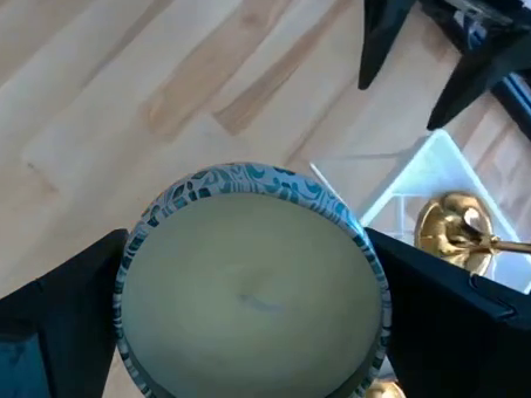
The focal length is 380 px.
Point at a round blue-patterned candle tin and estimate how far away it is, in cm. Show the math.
Position in the image: (250, 287)
Edges: (115, 280), (386, 280)
Span in pixels = 386 - 115 = 271 px
Physical span ≈ 5.7 cm
Depth = focal length · physical span / span in pixels = 380 · 5.7 / 271 = 8.0 cm
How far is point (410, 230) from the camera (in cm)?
24.9
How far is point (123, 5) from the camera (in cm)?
34.1
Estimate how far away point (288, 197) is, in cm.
7.6
